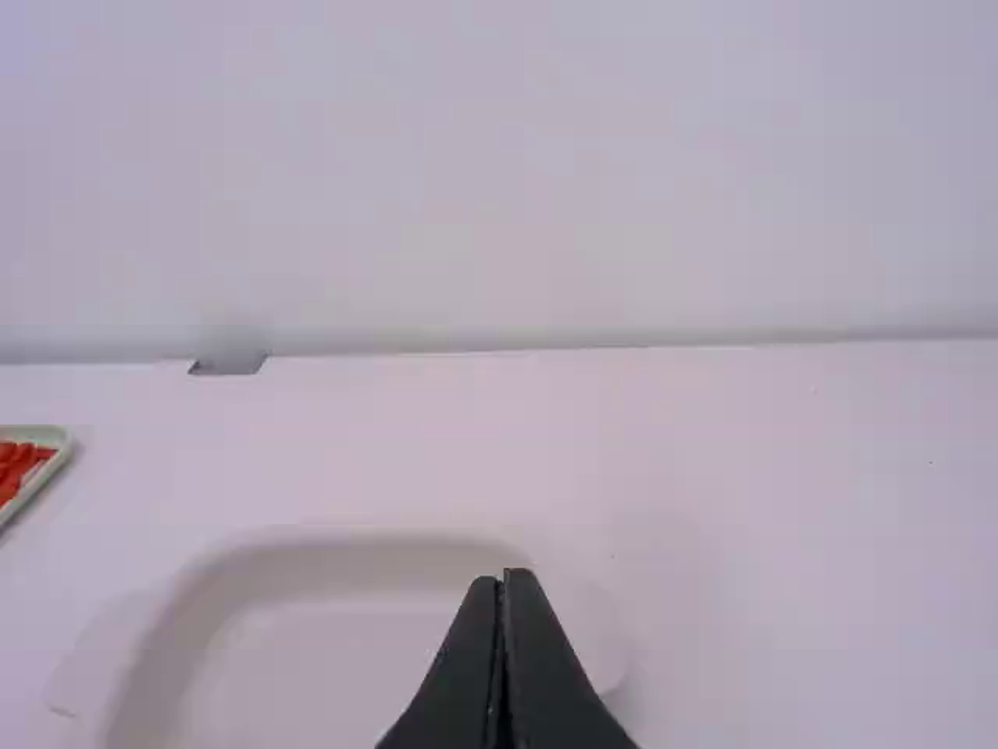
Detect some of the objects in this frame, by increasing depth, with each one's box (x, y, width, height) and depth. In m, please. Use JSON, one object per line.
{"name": "white plastic tray", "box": [45, 529, 579, 220], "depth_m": 0.309}
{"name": "red food piece", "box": [9, 443, 27, 22], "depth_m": 0.438}
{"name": "white plastic tray", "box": [0, 424, 72, 105], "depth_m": 0.461}

